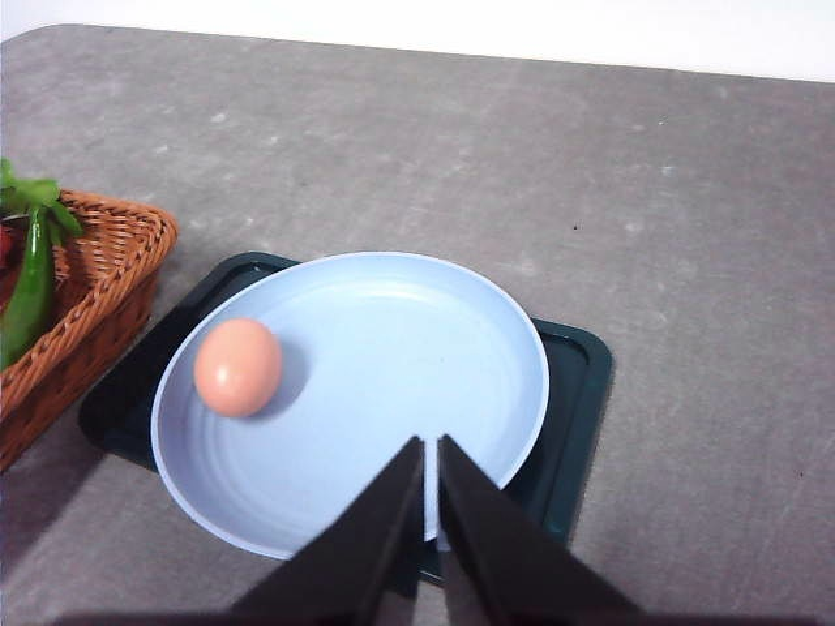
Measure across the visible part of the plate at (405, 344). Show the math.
True size ≈ 19.6 cm
Opposite edges: (154, 458), (535, 330)
Size in the image = √((535 - 154)² + (458 - 330)²) = 402 px
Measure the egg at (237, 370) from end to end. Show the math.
True size ≈ 5.0 cm
Opposite edges: (237, 318), (237, 416)
Size in the image = 416 - 318 = 98 px
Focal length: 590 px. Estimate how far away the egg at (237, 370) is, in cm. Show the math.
Distance = focal length · true size / size in the image = 590 · 5.0 / 98 = 30.1 cm
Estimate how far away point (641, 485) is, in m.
0.284
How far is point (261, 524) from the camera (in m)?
0.265
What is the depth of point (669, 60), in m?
0.594
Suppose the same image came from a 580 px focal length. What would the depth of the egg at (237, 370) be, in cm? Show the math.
Distance = focal length · true size / size in the image = 580 · 5.0 / 98 = 29.6 cm
